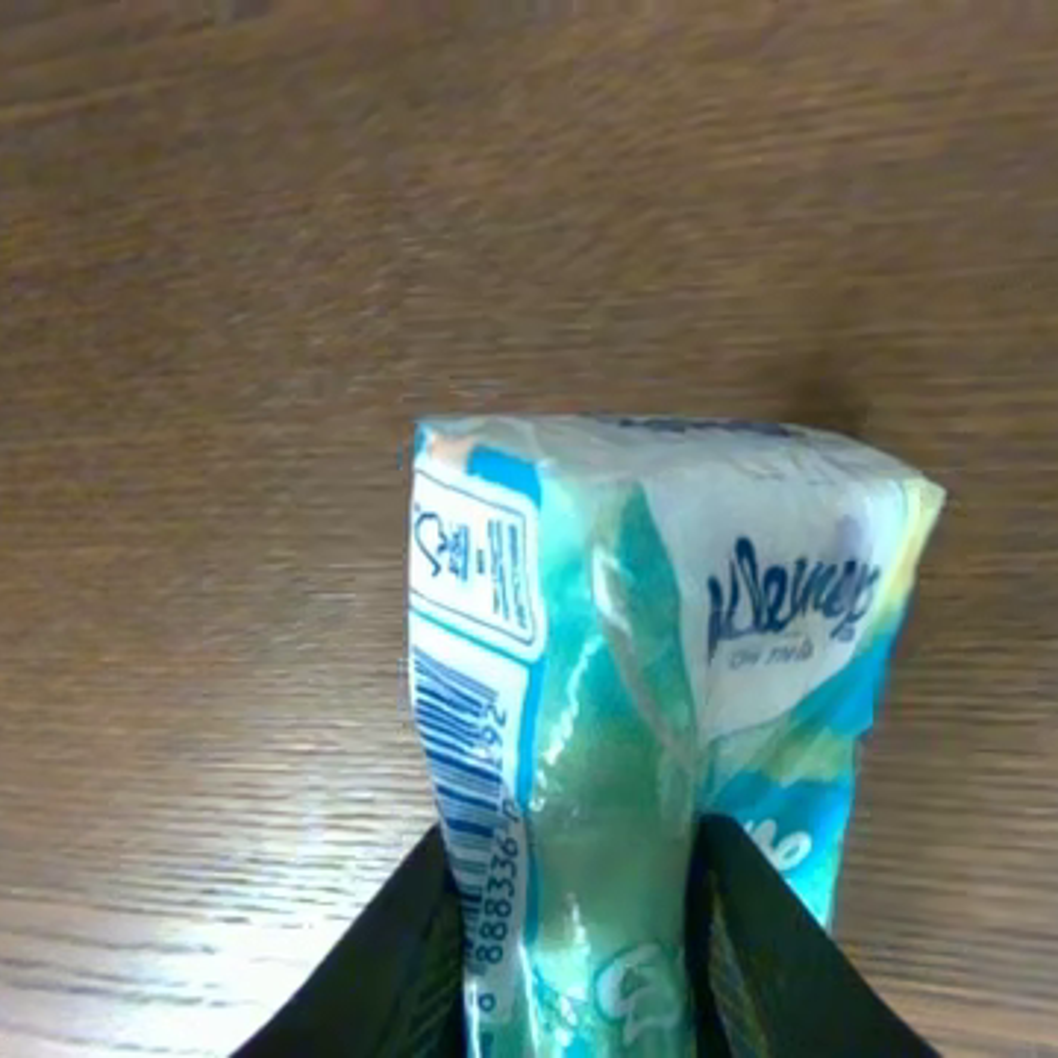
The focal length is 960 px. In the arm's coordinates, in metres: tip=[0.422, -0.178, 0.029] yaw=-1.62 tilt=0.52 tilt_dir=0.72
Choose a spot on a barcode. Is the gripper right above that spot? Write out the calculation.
Barcode: pixel (459, 771)
Spot straight below the gripper: (583, 869)
Gap right in the image ≈ -0.004 m
Gap up in the image ≈ 0.015 m
Image right, in the arm's axes = (cos(yaw), sin(yaw)) = (cos(-1.62), sin(-1.62)) = (-0.049, -0.999)
Image up, in the arm's axes = (-sin(yaw), cos(yaw)) = (0.999, -0.049)
Move = gap right × image right + gap up × image up = -0.004 × (-0.049, -0.999) + 0.015 × (0.999, -0.049) = (0.015, 0.003) m
New position = tip + move = (0.422, -0.178) + (0.015, 0.003) = (0.437, -0.175) m
Length of the move = √(0.015² + 0.003²) = 0.015 m
Lined up (within 0.02 m)? 0.015 < 0.02, so yes
